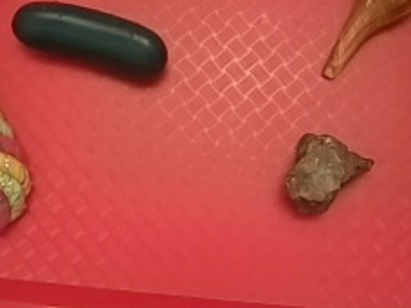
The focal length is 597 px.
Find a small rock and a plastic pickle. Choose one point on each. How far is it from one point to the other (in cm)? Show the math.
Small rock: at (323, 173), depth ≈ 24.8 cm
Plastic pickle: at (90, 40), depth ≈ 26.6 cm
Gap across the image ≈ 11.6 cm
Depth gap = 26.6 − 24.8 = 1.8 cm
Distance = √(gap across the image² + depth gap²) = √(11.6² + 1.8²) = 11.7 cm
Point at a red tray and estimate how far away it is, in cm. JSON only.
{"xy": [168, 238], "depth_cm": 27.9}
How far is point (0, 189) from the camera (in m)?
0.270
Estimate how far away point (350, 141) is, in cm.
27.8
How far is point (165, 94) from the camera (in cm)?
28.4
